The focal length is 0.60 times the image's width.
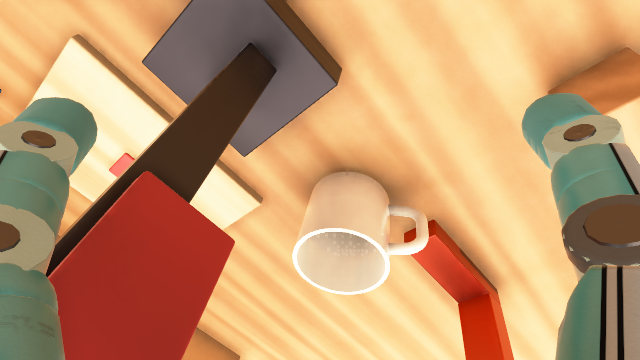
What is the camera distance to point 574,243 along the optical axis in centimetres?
6.8

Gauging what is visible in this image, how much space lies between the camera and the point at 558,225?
40.1 centimetres

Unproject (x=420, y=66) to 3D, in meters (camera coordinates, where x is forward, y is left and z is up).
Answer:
(0.326, -0.085, 0.096)

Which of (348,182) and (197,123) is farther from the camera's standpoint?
(348,182)

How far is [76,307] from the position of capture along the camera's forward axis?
116 mm

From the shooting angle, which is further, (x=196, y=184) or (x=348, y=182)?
(x=348, y=182)

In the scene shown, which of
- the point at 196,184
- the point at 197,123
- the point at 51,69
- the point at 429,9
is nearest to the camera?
the point at 196,184

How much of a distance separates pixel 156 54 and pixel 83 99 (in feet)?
0.41

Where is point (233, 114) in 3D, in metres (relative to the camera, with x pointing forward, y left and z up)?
(0.237, 0.053, 0.040)

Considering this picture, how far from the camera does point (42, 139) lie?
91 millimetres

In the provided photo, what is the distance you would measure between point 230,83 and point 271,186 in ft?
0.64

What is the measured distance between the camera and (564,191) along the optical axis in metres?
0.08

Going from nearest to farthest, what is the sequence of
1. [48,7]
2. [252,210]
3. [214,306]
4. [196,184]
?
[196,184] → [48,7] → [252,210] → [214,306]

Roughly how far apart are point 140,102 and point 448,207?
33.1 centimetres

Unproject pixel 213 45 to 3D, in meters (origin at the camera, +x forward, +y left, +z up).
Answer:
(0.307, 0.085, 0.107)

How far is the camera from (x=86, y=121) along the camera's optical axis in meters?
0.11

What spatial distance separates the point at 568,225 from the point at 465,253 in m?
0.40

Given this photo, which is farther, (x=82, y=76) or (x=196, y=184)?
(x=82, y=76)

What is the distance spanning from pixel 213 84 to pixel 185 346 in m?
0.16

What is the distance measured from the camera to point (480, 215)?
0.41 metres

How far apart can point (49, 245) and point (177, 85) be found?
0.29 meters

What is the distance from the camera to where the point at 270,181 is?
1.404ft

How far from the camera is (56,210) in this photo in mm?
81
